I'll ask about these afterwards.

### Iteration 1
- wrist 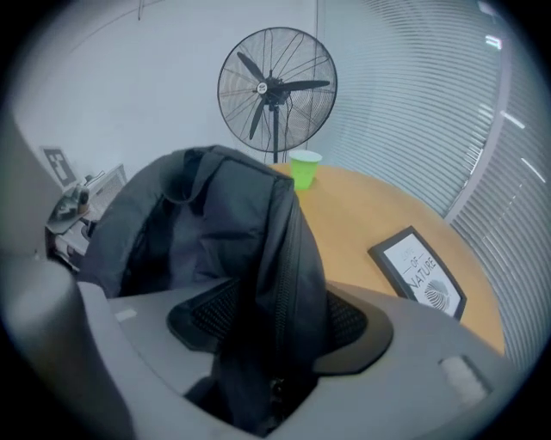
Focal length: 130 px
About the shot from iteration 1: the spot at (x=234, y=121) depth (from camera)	73.8 centimeters
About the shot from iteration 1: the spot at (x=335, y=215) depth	23.6 centimeters

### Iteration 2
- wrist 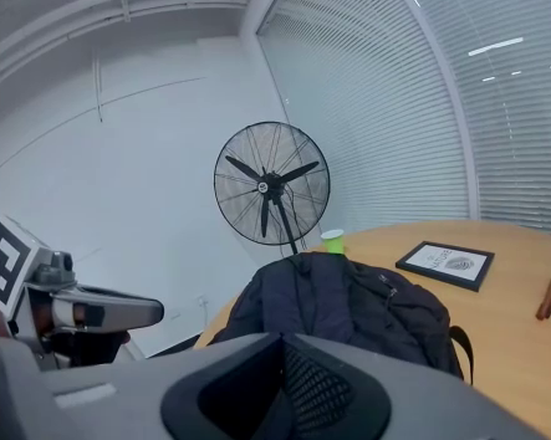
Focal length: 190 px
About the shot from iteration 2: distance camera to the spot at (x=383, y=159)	83.4 centimeters
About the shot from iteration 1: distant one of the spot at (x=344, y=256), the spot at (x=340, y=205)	the spot at (x=340, y=205)
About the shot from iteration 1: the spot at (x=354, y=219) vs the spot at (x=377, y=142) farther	the spot at (x=377, y=142)
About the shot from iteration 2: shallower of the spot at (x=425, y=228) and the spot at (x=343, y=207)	the spot at (x=425, y=228)
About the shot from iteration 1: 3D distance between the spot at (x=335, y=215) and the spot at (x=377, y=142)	57.9 centimeters
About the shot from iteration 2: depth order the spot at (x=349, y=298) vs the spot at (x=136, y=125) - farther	the spot at (x=136, y=125)
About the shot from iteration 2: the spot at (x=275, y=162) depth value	113.5 centimeters
